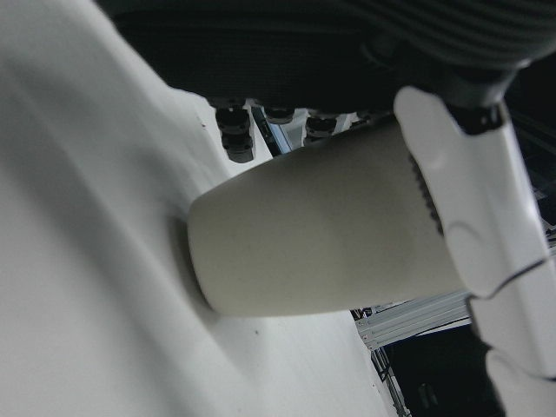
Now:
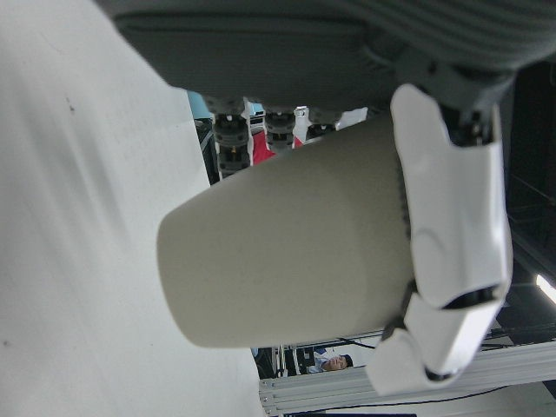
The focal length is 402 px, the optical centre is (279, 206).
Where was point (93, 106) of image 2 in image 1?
[207, 116]
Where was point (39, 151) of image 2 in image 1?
[205, 170]
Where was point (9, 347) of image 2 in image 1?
[257, 334]
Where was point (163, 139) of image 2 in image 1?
hidden
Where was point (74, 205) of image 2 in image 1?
hidden
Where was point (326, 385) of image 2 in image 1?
[417, 311]
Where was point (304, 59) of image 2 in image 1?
on the gripper
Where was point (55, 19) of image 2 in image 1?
hidden
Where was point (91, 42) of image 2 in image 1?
hidden
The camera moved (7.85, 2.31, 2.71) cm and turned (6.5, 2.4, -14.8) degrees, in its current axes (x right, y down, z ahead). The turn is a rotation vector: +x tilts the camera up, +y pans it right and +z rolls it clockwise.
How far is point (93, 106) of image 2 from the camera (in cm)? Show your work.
In image 1: (207, 116)
Lens distortion: small
With the camera's turn undone = (207, 116) rotated by (-6.5, -2.4, 14.8) degrees = (211, 145)
Disparity in x = 211 - 93 = 118 px
Pixels from centre = 211 - 279 = -68 px
Depth = (focal length * move right - pixels from centre * move ahead) / disparity = (402 * 7.85 - (-68) * 2.71) / 118 = (3155.7 - (-184.28)) / 118 = 3339.98 / 118 = 28.3 cm
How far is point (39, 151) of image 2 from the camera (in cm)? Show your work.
In image 1: (205, 170)
Lens distortion: small
With the camera's turn undone = (205, 170) rotated by (-6.5, -2.4, 14.8) degrees = (194, 195)
Disparity in x = 194 - 39 = 155 px
Pixels from centre = 194 - 279 = -85 px
Depth = (focal length * move right - pixels from centre * move ahead) / disparity = (402 * 7.85 - (-85) * 2.71) / 155 = (3155.7 - (-230.35)) / 155 = 3386.05 / 155 = 21.8 cm
